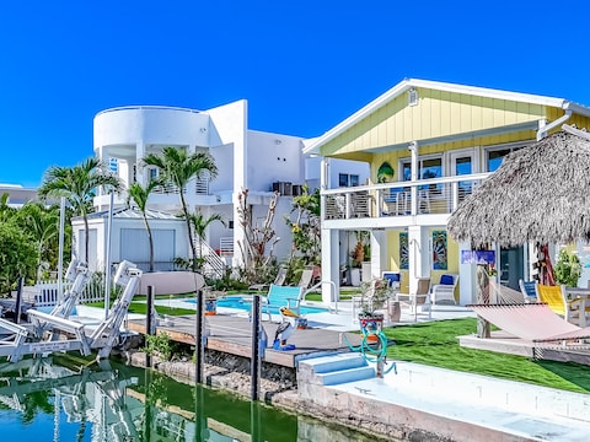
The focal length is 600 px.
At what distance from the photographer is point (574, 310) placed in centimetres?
1168

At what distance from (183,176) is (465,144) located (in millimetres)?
11070

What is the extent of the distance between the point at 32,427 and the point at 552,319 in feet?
28.8

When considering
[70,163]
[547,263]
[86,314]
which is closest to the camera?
[547,263]

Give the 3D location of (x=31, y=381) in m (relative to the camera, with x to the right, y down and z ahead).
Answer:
(-6.01, 3.66, 13.45)

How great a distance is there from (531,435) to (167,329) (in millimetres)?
8862

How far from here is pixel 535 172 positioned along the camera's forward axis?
1074 cm

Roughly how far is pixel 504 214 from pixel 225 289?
16007 mm

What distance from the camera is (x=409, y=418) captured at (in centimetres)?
835

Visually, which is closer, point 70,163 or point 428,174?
point 428,174

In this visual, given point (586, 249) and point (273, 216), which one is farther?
point (273, 216)

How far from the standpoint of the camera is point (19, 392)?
494 inches

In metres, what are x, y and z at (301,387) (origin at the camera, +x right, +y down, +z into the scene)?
(0.11, 2.82, 10.28)

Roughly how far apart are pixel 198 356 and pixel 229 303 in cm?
733

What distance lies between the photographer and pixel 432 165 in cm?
1965

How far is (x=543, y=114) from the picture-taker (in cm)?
1519

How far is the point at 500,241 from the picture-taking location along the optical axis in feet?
34.5

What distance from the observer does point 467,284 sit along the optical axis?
18.0 meters

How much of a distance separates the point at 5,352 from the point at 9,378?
41.6 inches

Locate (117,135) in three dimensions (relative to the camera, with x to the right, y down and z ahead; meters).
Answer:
(-8.67, -4.18, 29.05)

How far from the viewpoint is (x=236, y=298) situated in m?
21.2

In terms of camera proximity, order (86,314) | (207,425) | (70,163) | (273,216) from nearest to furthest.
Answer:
(207,425), (86,314), (70,163), (273,216)

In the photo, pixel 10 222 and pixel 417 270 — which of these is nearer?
pixel 417 270
